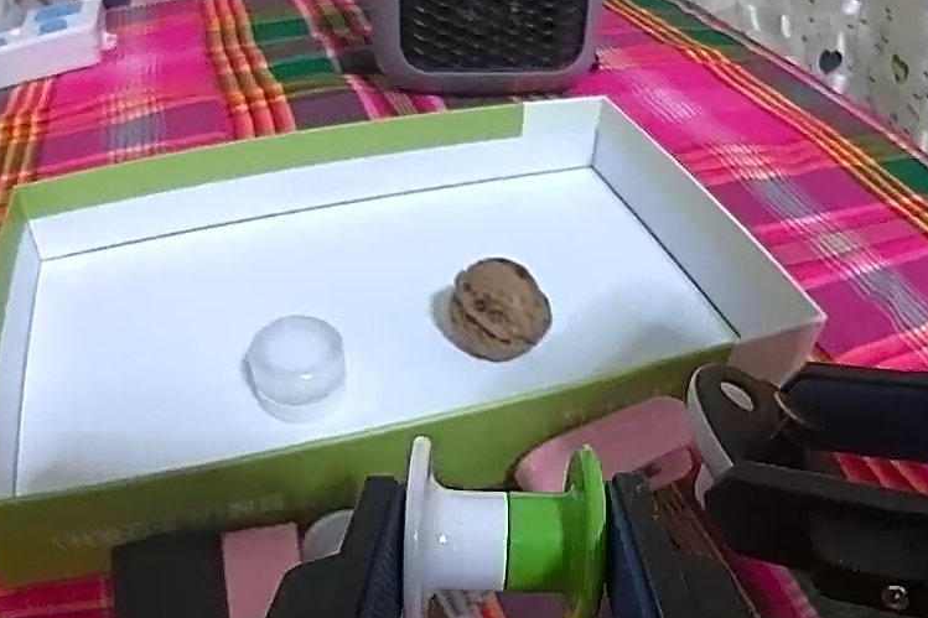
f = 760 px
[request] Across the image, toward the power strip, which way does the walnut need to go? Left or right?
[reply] left
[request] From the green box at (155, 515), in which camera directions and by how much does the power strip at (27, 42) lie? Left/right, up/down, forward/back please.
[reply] 20.8 cm to the left, 20.6 cm up, 22.0 cm forward
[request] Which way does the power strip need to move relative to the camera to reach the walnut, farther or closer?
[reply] closer
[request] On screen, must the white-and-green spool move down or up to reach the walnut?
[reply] up
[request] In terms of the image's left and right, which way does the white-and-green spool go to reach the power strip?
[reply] left
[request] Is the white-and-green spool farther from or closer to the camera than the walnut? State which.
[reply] closer
